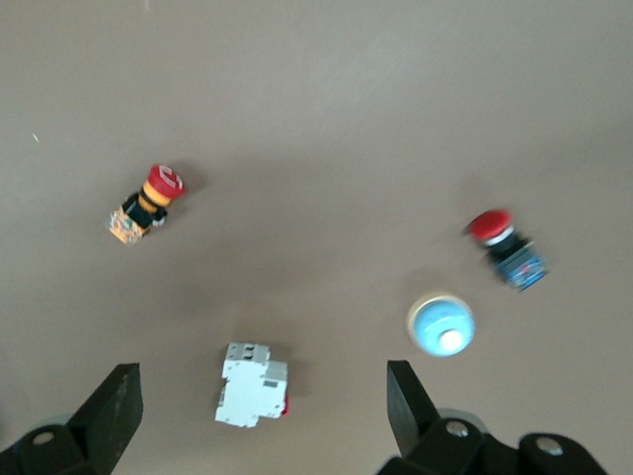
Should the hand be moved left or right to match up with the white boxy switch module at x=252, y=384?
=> Left.
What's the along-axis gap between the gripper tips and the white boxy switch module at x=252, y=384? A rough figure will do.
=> Around 10 inches.
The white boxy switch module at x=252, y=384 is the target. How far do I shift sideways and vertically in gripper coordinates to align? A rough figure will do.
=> 1 inch left, 6 inches down.
